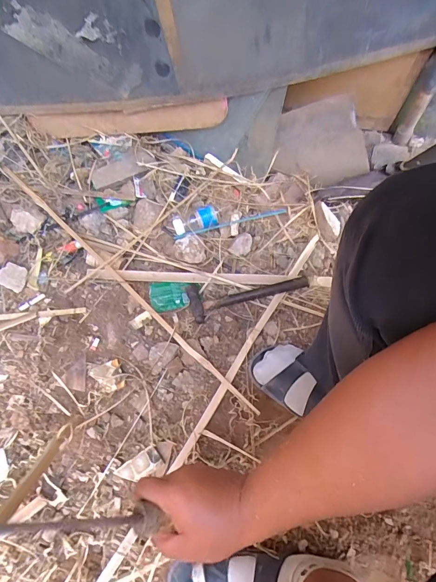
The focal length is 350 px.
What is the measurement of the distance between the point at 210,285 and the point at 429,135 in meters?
0.62

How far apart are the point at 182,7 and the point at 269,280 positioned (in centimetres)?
55.9

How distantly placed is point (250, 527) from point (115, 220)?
612 millimetres

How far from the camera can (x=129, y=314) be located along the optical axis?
68.6 cm

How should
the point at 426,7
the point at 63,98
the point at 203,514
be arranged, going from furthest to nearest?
the point at 63,98 > the point at 426,7 > the point at 203,514

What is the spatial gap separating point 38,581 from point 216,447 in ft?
1.05

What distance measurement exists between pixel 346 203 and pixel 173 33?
451 millimetres

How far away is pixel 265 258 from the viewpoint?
73.0cm

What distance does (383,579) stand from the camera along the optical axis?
53.4 centimetres

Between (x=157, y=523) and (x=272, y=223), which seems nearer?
(x=157, y=523)

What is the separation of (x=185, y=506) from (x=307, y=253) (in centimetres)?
51.3

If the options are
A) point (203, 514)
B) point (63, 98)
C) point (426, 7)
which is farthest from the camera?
point (63, 98)

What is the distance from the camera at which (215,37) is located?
0.72 metres

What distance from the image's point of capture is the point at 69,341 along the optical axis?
26.33 inches

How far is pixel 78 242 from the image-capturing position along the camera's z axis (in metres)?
0.73

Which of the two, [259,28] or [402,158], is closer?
[259,28]

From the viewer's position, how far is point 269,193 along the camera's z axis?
29.94 inches

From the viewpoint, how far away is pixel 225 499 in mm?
343

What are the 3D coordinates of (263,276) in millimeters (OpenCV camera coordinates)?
(91, -29, 711)

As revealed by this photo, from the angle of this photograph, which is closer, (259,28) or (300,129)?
(259,28)

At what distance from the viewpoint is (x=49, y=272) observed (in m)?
0.71

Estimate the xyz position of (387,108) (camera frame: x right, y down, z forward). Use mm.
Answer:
(377, -405, 786)

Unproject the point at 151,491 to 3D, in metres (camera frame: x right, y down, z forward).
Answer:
(-0.066, 0.199, 0.351)
